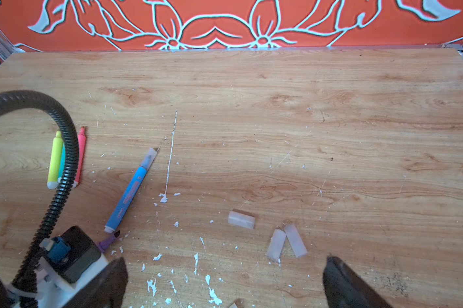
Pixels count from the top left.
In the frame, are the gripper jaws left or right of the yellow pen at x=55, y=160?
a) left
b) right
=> b
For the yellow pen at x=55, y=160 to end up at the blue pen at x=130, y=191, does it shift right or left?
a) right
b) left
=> a
